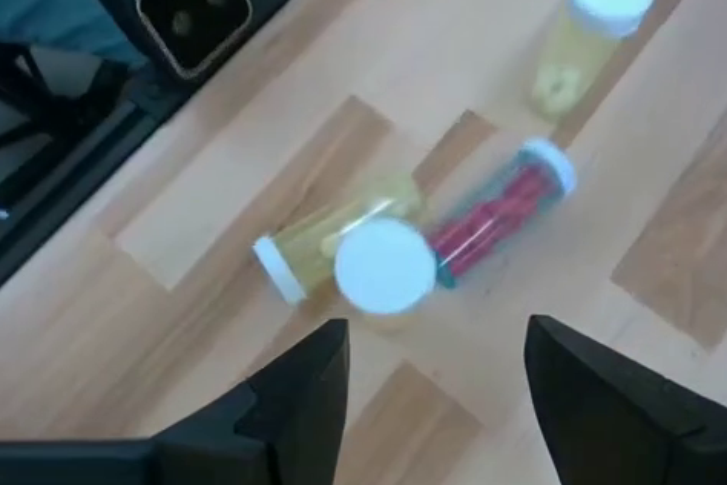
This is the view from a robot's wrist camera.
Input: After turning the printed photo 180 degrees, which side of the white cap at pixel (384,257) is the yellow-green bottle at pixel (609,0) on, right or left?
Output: left
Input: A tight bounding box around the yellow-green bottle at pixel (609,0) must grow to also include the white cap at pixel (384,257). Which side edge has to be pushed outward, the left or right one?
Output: left
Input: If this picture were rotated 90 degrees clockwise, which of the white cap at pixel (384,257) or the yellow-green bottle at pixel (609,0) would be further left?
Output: the white cap
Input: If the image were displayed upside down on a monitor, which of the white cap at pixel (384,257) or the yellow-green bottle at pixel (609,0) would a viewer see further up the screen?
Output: the white cap
